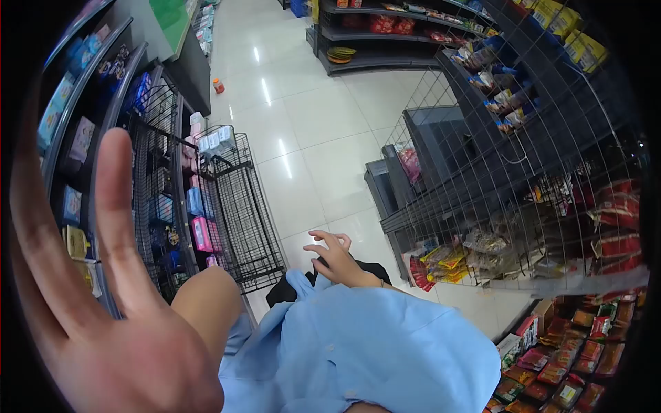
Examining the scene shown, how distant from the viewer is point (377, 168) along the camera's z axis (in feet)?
4.56

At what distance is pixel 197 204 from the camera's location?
3.436 feet

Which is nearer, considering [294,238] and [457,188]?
[457,188]

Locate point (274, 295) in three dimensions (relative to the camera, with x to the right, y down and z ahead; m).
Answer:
(-0.204, 0.280, 0.674)

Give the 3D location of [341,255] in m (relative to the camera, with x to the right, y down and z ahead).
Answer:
(0.018, 0.084, 0.426)

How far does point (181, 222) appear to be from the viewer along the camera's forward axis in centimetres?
87.3

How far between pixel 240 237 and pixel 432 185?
3.240 feet

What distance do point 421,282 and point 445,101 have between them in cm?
101.9

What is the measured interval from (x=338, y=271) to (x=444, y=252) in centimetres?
73.3

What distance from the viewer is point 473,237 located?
0.70 metres

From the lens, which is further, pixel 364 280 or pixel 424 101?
pixel 424 101

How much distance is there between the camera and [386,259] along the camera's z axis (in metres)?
1.49

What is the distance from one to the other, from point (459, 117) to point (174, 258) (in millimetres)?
1211

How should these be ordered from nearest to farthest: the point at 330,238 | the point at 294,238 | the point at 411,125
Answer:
the point at 330,238
the point at 411,125
the point at 294,238

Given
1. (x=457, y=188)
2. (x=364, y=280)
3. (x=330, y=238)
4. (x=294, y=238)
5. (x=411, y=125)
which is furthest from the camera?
(x=294, y=238)

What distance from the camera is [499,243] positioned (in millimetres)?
586

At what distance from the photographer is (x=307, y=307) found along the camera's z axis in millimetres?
311

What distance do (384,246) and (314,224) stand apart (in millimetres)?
530

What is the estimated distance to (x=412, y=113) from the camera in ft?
2.35

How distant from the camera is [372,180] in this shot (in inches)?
55.96

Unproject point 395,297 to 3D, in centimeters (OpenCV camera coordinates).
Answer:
(10.0, 13.3, 31.1)

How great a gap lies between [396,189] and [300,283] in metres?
0.80
